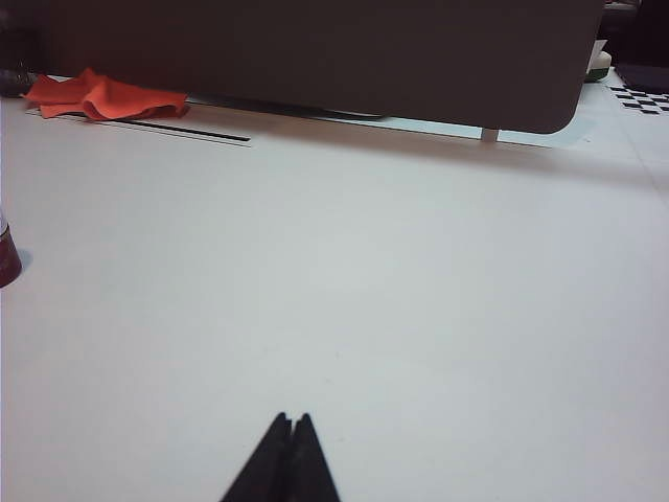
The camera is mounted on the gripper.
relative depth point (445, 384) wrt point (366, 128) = -17.2 in
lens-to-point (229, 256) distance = 16.3 in
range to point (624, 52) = 103.5 in
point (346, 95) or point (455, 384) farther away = Point (346, 95)
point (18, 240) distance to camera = 16.8 in
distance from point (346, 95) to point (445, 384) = 20.7 in
